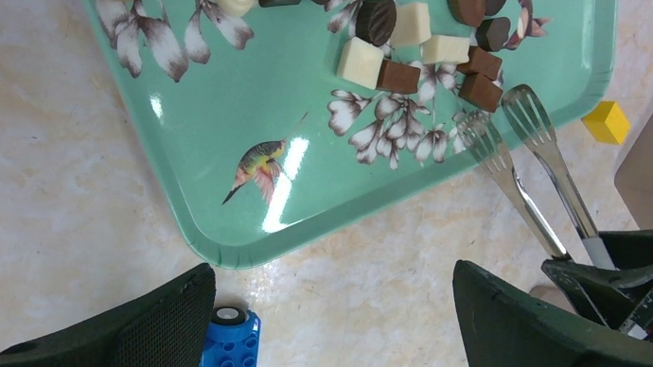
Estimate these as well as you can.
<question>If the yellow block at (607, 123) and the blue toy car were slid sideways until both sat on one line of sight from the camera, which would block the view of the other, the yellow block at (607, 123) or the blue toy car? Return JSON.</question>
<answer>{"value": "the blue toy car"}</answer>
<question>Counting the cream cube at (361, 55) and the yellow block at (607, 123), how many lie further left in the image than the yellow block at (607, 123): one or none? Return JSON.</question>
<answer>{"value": "one"}</answer>
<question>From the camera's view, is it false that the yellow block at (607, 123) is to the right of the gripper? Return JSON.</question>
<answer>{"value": "no"}</answer>
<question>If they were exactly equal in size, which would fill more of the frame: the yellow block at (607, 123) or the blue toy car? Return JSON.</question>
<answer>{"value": "the blue toy car"}</answer>
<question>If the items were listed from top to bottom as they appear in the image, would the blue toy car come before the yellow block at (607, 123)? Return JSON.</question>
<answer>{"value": "no"}</answer>
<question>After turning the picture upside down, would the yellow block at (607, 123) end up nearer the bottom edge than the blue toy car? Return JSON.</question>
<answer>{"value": "yes"}</answer>
